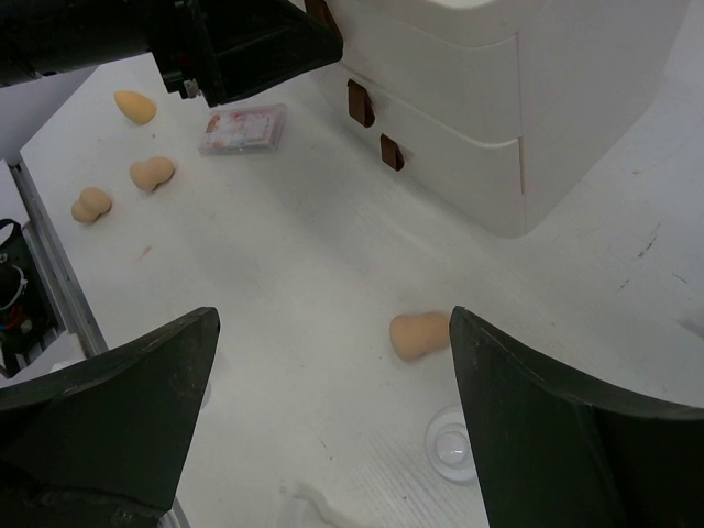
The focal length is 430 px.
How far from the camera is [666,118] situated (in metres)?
0.37

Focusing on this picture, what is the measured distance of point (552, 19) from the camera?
0.20 meters

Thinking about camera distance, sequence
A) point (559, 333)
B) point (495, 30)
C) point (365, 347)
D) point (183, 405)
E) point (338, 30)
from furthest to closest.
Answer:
point (365, 347)
point (559, 333)
point (338, 30)
point (495, 30)
point (183, 405)

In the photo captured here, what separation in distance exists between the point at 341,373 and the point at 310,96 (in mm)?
340

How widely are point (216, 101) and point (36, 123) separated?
0.77m

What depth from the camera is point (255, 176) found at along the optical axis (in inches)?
20.62

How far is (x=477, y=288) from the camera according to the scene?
1.254ft

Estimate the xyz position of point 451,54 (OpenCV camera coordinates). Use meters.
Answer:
(0.047, -0.102, 0.201)

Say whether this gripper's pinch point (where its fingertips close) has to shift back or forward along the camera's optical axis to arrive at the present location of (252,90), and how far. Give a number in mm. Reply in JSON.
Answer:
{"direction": "forward", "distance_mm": 86}

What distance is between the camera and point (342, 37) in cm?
27.3

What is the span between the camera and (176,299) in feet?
1.67

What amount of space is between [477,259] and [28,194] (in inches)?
28.79

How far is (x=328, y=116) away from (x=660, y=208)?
35.0 cm

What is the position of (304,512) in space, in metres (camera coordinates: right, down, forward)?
(-0.040, 0.199, 0.353)

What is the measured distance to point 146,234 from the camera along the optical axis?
0.56 meters

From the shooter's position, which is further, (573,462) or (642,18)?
(642,18)

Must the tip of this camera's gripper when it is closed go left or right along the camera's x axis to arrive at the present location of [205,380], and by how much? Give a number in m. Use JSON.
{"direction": "left", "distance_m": 0.041}

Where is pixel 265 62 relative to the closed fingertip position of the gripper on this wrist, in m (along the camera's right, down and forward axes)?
(-0.041, -0.130, 0.084)

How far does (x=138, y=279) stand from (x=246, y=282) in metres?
0.17

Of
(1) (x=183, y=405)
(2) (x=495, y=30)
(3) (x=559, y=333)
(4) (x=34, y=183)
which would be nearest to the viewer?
(1) (x=183, y=405)

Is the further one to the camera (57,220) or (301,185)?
(57,220)

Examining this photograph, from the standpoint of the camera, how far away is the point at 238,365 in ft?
1.47

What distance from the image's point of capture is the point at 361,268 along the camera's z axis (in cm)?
43.1

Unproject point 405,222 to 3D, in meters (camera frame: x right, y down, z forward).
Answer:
(0.053, -0.047, 0.429)

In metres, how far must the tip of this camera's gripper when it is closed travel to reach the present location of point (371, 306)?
0.27

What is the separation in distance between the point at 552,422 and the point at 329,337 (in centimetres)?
35.2

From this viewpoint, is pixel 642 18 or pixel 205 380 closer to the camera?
pixel 205 380
